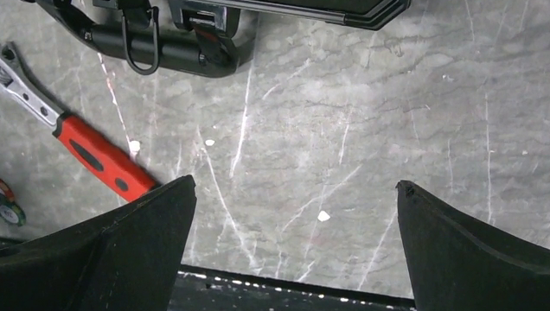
the spot at column 540, row 41 distance from viewpoint: 18.4 centimeters
the spot at column 74, row 19 camera distance: 26.6 centimeters
measured distance the spot at column 437, row 271 to the spot at column 233, row 161: 21.9 centimeters
